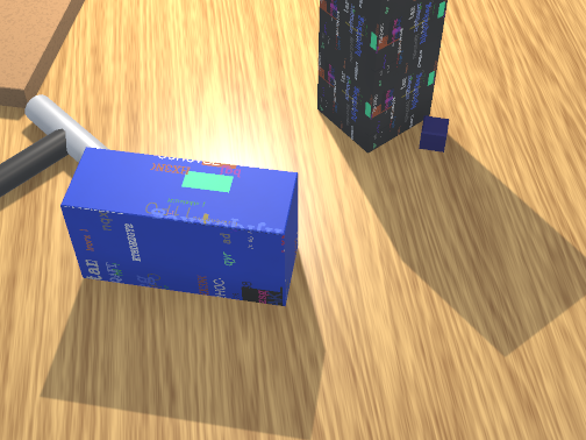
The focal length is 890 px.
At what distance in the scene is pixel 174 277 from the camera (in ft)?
2.308

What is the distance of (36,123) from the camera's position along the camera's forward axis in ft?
2.692

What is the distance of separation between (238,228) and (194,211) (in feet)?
0.120

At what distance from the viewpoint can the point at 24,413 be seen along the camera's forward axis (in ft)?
2.139

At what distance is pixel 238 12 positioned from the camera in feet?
3.097

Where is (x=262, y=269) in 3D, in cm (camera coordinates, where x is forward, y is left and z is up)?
(67.5, 2.3, -3.7)

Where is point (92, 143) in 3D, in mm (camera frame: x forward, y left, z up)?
(786, 178, 68)

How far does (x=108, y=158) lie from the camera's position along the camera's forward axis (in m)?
0.684

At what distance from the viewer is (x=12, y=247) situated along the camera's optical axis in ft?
2.453

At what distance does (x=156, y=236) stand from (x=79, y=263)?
85mm

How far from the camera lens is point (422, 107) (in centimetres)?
82.3

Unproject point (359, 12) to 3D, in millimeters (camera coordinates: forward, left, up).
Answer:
(710, -54, 166)

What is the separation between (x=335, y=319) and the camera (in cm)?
70.2

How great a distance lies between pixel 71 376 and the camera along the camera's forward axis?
0.671m
